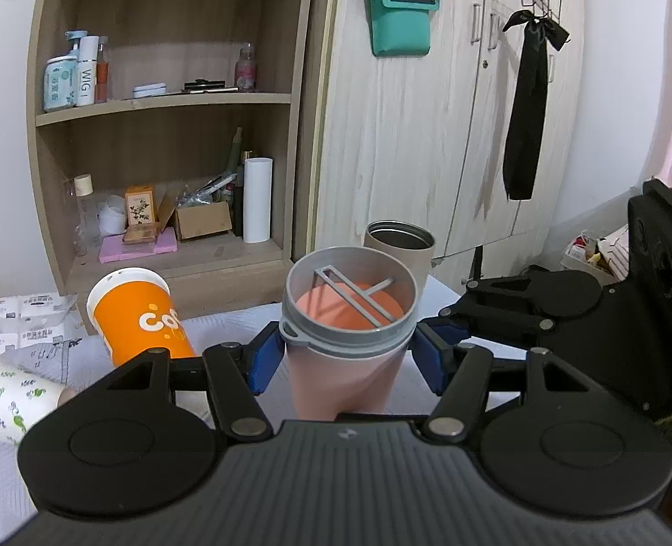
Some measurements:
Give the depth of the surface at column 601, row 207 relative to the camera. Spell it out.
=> one hundred two centimetres
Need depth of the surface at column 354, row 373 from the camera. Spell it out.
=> thirteen centimetres
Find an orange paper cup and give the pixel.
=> column 138, row 324
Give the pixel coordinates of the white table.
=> column 233, row 328
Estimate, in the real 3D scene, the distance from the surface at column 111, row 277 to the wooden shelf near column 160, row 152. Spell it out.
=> fifty-seven centimetres
